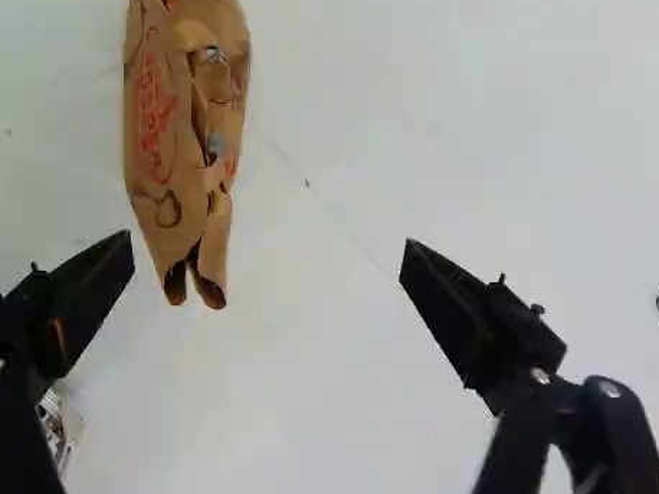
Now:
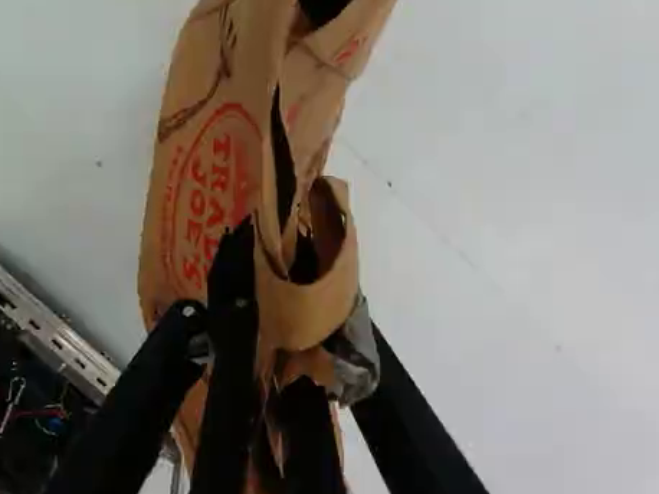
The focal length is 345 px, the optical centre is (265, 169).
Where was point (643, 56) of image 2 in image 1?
[547, 90]
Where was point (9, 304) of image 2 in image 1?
out of view
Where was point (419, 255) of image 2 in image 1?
[330, 255]
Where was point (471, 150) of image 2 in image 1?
[385, 158]
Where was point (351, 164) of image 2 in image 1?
[270, 160]
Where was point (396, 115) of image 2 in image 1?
[317, 117]
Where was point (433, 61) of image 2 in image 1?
[355, 69]
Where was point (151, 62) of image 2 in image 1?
[73, 33]
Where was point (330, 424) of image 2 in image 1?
on the gripper
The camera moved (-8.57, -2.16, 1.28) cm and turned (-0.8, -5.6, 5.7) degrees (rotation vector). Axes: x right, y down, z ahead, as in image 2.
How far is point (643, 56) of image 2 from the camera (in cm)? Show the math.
In image 1: (547, 90)
Lens distortion: too large to triangulate
Depth: about 62.4 cm
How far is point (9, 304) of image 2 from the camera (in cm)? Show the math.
In image 1: out of view, so can't triangulate
Depth: about 53.0 cm
